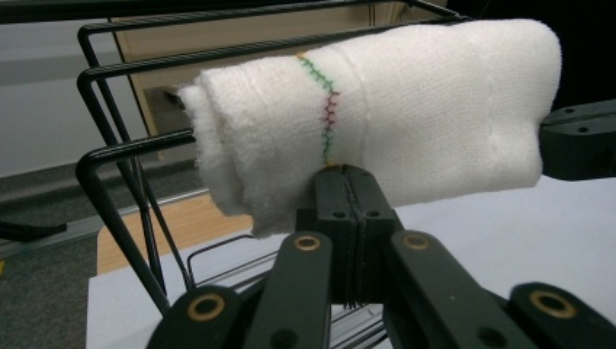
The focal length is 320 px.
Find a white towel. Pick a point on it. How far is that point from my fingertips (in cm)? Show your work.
Where the fingertips would meet: pixel (335, 195), depth: about 11.4 cm
White towel: pixel (416, 102), depth: about 11.2 cm
Ahead = object depth - fingertip depth = 11.2 - 11.4 = -0.2 cm
Right of the fingertips: about 2.9 cm
Down from the fingertips: about -3.3 cm
Total distance = sqrt(ahead^2 + right^2 + down^2) = sqrt((-0.2)^2 + 2.9^2 + (-3.3)^2) = 4.4 cm
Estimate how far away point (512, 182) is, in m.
0.13
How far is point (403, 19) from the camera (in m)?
1.53
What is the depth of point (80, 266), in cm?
100.9
